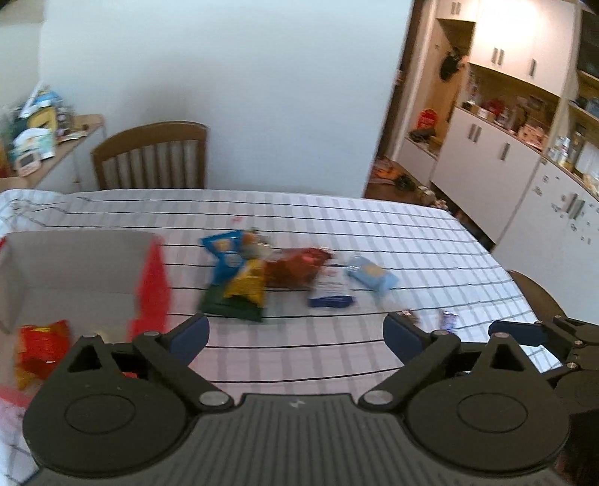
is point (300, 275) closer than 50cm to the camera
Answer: Yes.
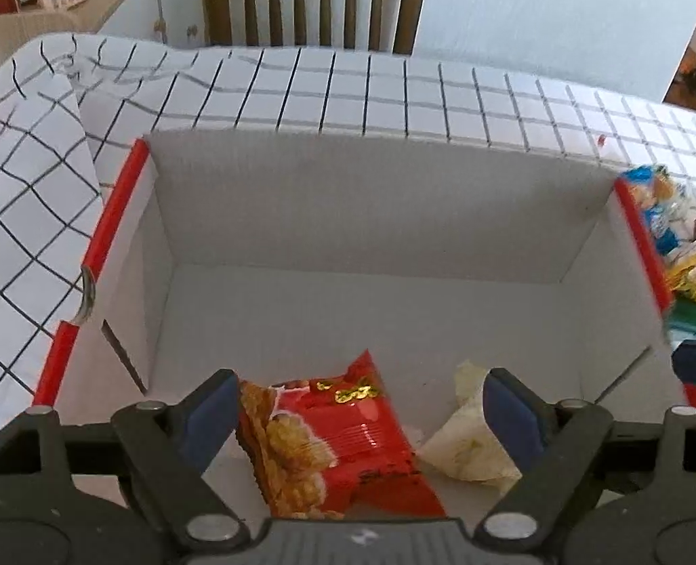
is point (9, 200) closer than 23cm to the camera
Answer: No.
